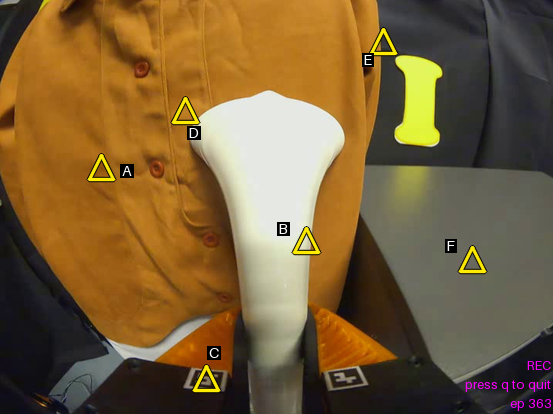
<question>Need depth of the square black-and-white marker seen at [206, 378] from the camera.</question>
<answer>0.063 metres</answer>
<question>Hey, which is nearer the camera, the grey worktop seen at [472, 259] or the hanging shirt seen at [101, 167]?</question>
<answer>the grey worktop</answer>
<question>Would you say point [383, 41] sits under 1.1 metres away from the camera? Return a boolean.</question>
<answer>true</answer>
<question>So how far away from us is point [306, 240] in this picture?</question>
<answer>0.127 metres</answer>
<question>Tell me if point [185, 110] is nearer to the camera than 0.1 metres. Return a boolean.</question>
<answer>false</answer>
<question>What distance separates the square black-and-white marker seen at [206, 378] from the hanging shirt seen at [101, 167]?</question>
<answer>0.206 metres</answer>
